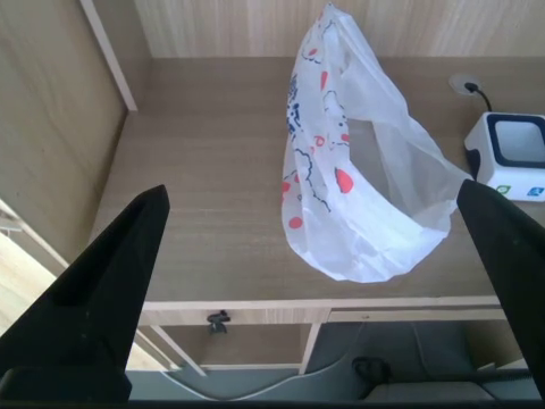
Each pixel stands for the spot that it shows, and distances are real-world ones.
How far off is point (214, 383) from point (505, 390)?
Approx. 82.0 cm.
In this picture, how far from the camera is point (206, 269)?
Approx. 47.7 cm.
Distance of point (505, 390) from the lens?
Approx. 105.6 cm.
